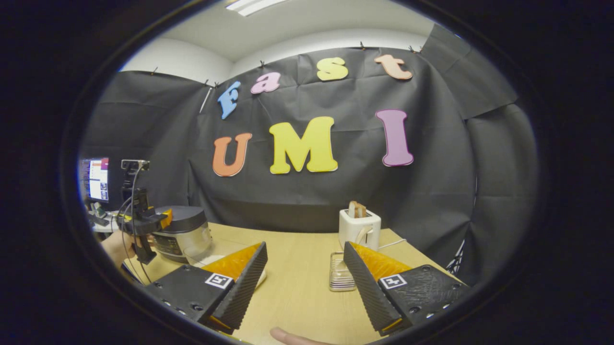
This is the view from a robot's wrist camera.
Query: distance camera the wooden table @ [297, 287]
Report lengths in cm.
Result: About 33.4 cm
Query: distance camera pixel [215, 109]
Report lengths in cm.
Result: About 100.2 cm
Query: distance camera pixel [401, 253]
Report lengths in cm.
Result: About 45.2 cm
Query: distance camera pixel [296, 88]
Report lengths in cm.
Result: About 76.1 cm
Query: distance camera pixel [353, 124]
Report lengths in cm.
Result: About 66.0 cm
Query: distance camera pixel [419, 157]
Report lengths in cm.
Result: About 57.0 cm
